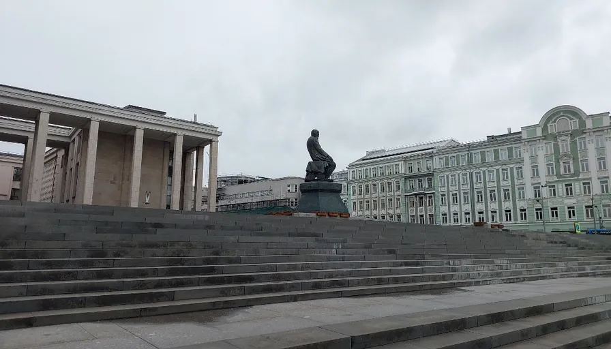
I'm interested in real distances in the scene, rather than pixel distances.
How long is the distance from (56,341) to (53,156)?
176 feet

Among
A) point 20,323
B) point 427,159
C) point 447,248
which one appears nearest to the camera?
point 20,323

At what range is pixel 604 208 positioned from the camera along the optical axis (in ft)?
147

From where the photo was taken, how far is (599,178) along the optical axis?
150 ft

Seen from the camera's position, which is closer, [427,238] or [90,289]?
[90,289]

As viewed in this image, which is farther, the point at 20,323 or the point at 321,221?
the point at 321,221

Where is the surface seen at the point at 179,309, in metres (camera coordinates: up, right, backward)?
(-2.28, -2.12, -7.00)

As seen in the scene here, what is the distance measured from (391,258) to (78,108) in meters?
31.6

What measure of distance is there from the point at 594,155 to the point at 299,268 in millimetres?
48403

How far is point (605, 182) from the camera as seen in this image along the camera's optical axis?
1781 inches

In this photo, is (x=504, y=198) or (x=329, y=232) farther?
(x=504, y=198)

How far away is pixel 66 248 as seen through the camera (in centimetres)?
878

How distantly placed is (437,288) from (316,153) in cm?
1468

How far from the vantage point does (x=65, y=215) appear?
37.4 feet

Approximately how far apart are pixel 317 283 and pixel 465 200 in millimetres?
52259

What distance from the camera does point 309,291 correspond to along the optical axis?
30.1ft

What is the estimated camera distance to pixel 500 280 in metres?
12.8

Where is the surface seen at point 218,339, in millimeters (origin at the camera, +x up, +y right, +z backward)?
(-2044, -1075, -5145)

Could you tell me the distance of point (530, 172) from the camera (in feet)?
167

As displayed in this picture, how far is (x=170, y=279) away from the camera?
805cm

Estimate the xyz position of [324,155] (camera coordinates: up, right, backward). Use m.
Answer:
(1.11, 1.11, -24.56)

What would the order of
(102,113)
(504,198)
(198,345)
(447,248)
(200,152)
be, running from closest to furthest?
(198,345) → (447,248) → (102,113) → (200,152) → (504,198)

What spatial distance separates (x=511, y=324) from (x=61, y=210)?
11.9 metres
